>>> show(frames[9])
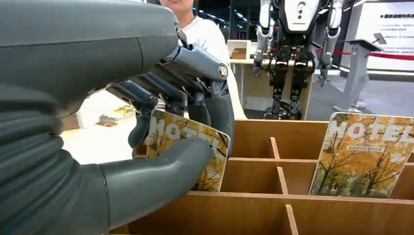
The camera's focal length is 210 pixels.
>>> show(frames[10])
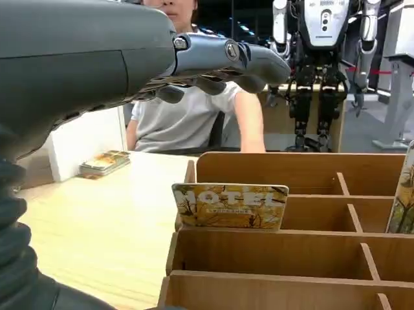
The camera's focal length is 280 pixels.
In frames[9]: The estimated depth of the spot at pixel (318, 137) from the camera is 0.185 m.
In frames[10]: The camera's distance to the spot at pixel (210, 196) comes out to 0.141 m.
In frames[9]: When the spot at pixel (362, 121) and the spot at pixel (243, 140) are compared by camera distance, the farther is the spot at pixel (243, 140).
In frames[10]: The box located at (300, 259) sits 0.157 m from the camera.
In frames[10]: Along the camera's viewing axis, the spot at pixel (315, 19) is 2.043 m out.
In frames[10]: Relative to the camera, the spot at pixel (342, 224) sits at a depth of 0.177 m.
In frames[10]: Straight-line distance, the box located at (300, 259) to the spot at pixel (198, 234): 0.059 m.
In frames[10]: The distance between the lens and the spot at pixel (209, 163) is 0.208 m.
